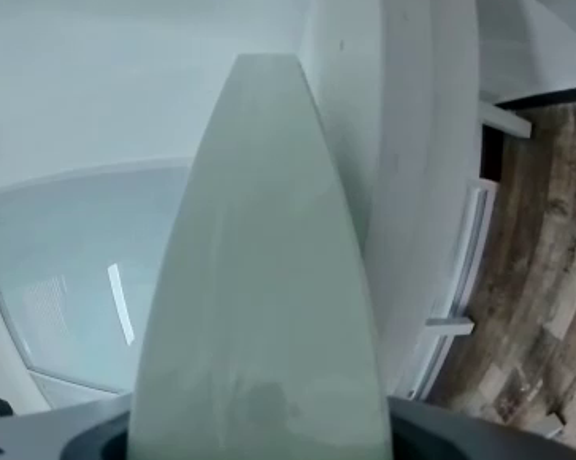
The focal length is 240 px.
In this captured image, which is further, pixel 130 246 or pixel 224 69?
pixel 130 246

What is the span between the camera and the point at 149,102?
65.3 centimetres

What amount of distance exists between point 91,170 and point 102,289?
0.46 m

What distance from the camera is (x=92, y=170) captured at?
0.69 meters

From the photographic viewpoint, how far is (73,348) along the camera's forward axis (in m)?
0.82

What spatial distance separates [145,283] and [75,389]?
0.98 meters

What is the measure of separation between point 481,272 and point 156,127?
1.30 metres

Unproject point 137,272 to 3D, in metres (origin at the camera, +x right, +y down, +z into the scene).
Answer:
(-0.555, 0.142, 0.771)

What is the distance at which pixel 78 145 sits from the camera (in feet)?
2.16

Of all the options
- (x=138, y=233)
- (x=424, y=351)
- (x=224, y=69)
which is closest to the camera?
(x=224, y=69)

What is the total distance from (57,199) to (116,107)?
0.43 metres

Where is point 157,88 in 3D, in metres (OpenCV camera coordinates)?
(-0.389, -0.455, 0.643)

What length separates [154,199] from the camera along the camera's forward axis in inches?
28.68

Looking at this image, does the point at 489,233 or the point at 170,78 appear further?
the point at 489,233

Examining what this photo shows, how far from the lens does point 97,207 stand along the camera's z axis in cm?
71.5

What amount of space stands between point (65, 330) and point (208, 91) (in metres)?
1.21

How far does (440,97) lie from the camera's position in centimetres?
10.4

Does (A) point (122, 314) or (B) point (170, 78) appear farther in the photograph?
(A) point (122, 314)

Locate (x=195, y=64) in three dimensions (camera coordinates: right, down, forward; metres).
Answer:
(-0.253, -0.490, 0.611)

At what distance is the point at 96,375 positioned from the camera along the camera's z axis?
85.7 cm

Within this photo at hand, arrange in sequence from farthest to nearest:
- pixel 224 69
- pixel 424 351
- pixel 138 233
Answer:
1. pixel 424 351
2. pixel 138 233
3. pixel 224 69

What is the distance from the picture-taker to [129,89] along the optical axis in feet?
2.08

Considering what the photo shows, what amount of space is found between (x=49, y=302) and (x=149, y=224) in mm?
703
